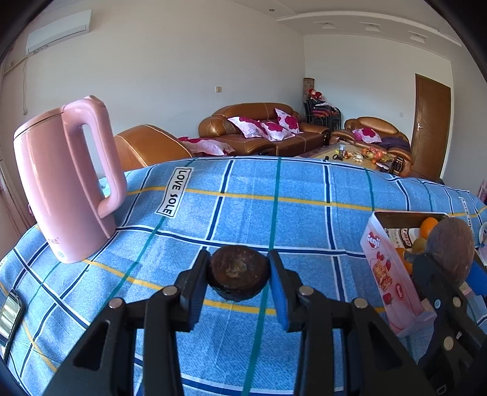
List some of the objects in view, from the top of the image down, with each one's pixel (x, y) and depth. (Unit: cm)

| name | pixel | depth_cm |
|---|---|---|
| pink and white pillow | [289, 122] | 266.1 |
| brown leather sofa | [217, 126] | 213.9 |
| pink and white pillow | [250, 128] | 202.9 |
| pink and white pillow | [275, 132] | 222.9 |
| pink and white pillow | [368, 135] | 244.1 |
| brown leather sofa | [138, 146] | 88.4 |
| pink and white pillow | [210, 146] | 129.6 |
| coffee table | [329, 151] | 163.4 |

